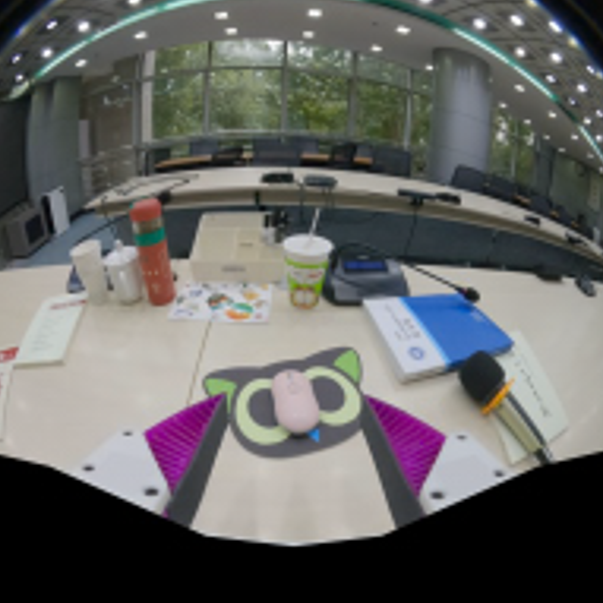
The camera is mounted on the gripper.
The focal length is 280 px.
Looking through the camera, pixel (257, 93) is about 3.9 metres away.
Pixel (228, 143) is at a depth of 4.4 metres.
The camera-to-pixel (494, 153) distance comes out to 4.2 metres.
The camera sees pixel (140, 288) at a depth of 0.5 metres.
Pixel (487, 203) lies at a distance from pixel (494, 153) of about 4.0 metres.
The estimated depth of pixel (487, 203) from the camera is 2.0 metres.
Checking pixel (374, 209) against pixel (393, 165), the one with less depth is pixel (374, 209).
